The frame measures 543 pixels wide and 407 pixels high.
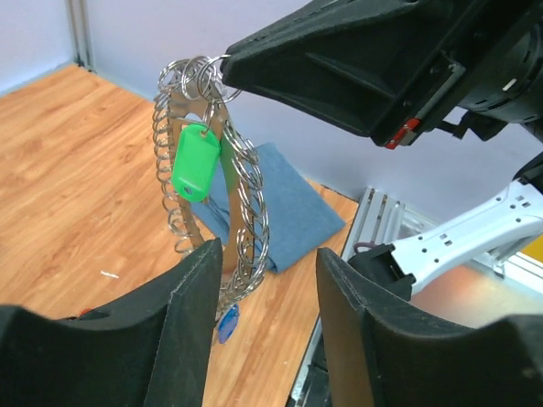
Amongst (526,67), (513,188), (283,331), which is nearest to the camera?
(526,67)

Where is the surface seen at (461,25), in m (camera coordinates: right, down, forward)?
(0.078, -0.073, 0.147)

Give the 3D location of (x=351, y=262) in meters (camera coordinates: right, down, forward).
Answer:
(0.103, 0.077, 0.465)

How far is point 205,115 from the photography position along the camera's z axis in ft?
0.539

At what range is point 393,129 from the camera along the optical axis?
0.588 ft

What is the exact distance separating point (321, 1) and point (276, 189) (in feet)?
1.710

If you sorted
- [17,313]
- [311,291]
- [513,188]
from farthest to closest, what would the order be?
1. [311,291]
2. [513,188]
3. [17,313]

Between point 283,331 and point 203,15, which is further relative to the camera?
point 203,15

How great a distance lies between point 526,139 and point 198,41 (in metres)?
0.624

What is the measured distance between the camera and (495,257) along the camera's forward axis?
0.727 metres

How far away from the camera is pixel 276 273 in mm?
572

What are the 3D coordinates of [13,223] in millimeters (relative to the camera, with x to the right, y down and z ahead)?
(-377, 29, 513)

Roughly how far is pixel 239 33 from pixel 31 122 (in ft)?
1.378

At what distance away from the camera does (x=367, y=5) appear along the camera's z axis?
0.474ft

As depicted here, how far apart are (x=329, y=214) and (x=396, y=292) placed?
26.0cm

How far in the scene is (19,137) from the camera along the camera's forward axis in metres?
0.623

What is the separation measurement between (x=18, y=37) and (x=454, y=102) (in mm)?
823

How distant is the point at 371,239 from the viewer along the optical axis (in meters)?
0.677

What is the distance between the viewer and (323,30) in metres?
0.145

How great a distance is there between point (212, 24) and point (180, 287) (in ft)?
2.279

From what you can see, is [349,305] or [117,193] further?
[117,193]

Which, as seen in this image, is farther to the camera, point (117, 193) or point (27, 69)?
point (27, 69)

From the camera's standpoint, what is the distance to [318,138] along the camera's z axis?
74.9 centimetres
